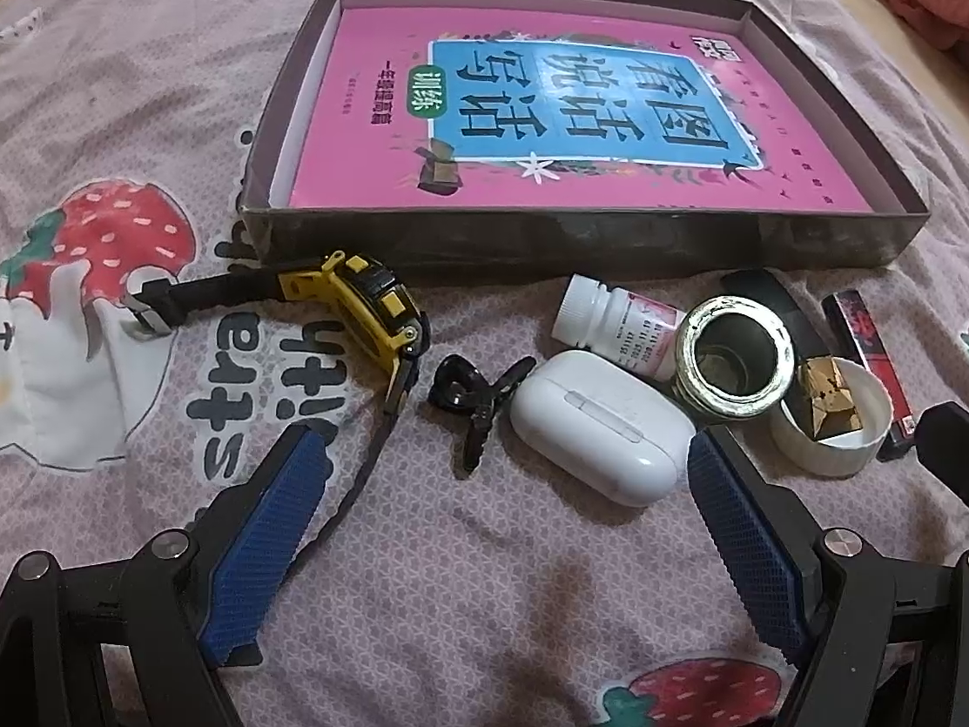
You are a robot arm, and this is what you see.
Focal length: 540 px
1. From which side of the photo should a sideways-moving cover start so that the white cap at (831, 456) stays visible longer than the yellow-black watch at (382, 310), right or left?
left
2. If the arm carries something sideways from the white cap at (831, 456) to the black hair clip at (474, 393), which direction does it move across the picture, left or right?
left
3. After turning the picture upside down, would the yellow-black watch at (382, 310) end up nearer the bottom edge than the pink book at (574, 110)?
no
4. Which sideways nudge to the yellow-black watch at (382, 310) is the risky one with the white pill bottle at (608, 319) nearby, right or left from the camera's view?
right
